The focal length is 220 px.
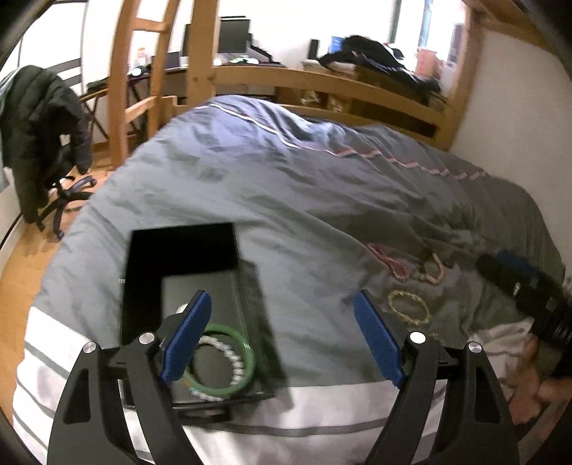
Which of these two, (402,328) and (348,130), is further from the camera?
(348,130)

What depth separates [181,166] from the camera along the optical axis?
31.5 centimetres

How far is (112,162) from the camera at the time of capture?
43.6cm

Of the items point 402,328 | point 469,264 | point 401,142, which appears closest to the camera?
point 402,328

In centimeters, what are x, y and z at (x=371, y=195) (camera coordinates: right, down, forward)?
(15.9, -7.7, 37.6)

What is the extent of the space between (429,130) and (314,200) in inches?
36.84

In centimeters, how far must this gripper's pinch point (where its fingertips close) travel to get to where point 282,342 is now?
10.4

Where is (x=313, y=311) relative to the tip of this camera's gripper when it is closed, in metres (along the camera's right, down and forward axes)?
(0.033, 0.047, 0.105)

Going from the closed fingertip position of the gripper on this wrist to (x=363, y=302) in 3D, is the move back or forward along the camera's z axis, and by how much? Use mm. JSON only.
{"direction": "back", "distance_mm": 32}

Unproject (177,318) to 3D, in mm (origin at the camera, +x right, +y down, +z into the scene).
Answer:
(-46, 35, 83)

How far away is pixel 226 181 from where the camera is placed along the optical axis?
1.096 feet

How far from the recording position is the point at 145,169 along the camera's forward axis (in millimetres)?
284

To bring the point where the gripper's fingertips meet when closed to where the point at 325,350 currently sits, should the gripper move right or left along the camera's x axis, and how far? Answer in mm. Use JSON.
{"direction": "right", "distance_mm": 43}

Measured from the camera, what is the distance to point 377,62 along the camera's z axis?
2.269ft

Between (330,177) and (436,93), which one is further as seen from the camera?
(436,93)

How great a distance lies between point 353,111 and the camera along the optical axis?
0.792 m

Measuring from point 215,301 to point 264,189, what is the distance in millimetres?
176

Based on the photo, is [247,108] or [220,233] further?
[247,108]

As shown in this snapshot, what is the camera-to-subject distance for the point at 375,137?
0.559 meters

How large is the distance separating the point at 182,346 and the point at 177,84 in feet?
6.313

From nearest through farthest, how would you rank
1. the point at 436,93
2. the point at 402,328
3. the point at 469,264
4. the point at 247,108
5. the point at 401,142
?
the point at 402,328
the point at 469,264
the point at 247,108
the point at 401,142
the point at 436,93

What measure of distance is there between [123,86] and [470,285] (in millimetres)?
836

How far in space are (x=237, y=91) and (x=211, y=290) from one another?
1.914m

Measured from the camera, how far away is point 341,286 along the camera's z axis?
0.867 feet

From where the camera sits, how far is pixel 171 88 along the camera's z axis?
1.297 metres

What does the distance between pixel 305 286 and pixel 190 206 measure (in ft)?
0.607

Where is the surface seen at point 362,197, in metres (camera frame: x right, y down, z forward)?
(0.136, -0.069, 0.362)
